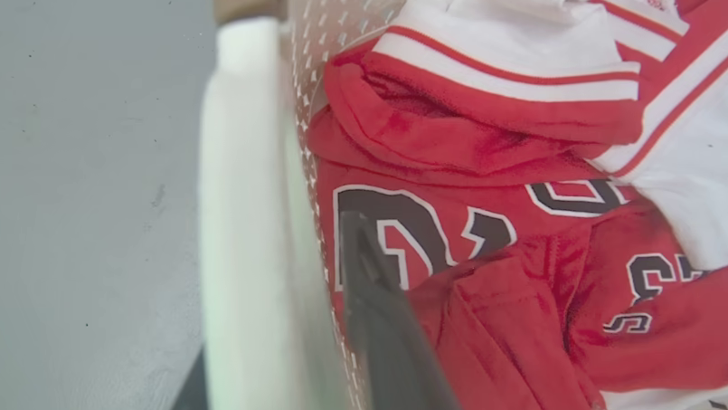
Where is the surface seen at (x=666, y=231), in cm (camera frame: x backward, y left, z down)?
(-22.7, -14.8, 1.3)

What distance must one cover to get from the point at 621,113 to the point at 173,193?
0.333 metres

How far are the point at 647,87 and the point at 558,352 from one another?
0.136 metres

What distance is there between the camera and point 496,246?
0.227 m

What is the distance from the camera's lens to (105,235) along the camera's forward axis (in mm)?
371

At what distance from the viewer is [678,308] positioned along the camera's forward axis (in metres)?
0.225

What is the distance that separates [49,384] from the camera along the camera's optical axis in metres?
0.366

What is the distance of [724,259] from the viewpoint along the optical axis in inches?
8.67

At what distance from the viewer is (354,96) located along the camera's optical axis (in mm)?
216

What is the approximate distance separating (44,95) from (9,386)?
10.29 inches

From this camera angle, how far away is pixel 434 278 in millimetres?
229

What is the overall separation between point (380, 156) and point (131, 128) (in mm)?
270

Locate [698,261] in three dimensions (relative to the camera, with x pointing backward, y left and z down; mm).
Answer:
(-218, -157, 26)

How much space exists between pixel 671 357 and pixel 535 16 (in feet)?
0.581

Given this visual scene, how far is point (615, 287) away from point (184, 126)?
341mm

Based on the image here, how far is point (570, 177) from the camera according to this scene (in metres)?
0.229

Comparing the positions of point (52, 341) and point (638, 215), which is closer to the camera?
point (638, 215)

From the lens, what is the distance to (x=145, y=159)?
1.234ft

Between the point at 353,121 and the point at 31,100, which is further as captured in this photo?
the point at 31,100

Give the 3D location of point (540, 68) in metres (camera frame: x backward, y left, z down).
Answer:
(-0.213, -0.082, -0.064)
